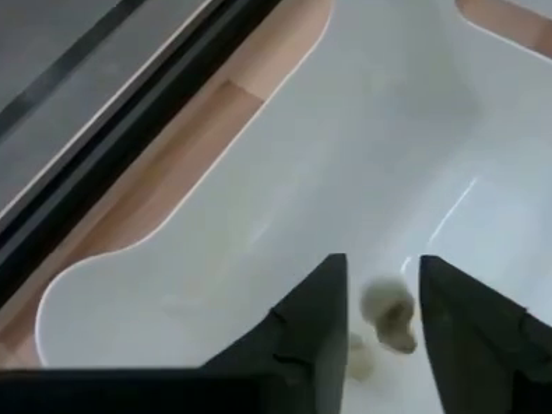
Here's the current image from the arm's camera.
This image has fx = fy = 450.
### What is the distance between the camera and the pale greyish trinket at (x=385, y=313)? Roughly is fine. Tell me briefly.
Approximately 194 mm.

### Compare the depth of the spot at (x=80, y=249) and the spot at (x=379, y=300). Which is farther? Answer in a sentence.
The spot at (x=80, y=249) is deeper.

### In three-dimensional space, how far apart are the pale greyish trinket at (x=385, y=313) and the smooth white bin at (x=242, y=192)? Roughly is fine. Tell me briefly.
81 mm

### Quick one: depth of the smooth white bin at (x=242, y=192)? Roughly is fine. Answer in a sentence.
It's about 194 mm away.

